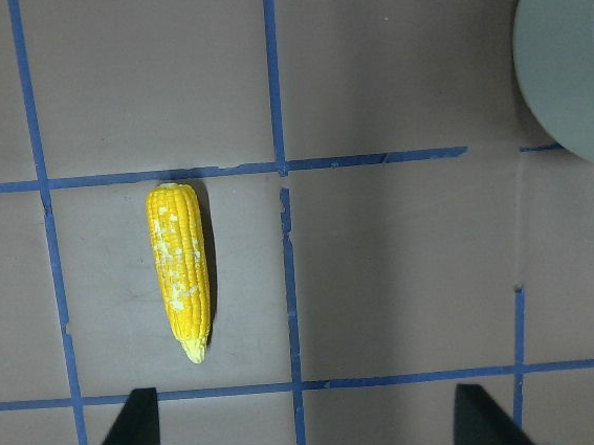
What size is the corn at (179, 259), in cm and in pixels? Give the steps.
Real size ≈ 17.8 cm
Edges: (169, 184), (194, 362)
Size in the image = √((194 − 169)² + (362 − 184)²) = 180 px
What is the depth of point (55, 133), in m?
0.468
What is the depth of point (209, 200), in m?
0.482
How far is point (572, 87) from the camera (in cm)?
41.5
